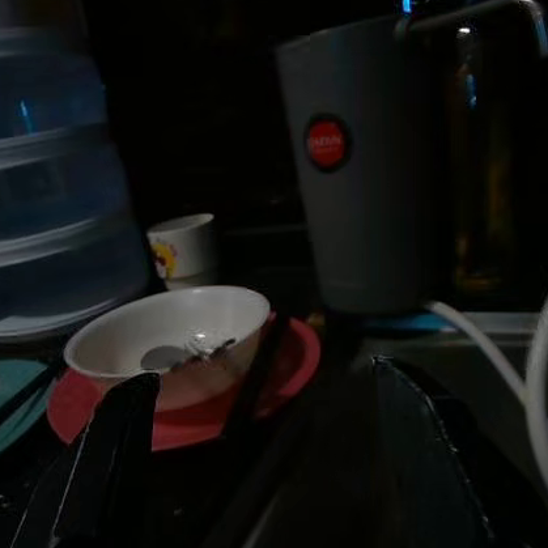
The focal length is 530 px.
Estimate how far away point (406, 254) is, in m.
0.441
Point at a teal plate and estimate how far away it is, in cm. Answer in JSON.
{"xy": [9, 373], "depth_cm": 47.3}
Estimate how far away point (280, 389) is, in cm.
33.6
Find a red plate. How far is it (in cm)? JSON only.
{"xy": [195, 424], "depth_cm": 33.7}
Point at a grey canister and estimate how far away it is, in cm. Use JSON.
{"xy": [359, 94], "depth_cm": 40.4}
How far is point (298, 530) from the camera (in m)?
0.307
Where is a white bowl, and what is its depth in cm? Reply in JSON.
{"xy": [105, 352], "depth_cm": 41.1}
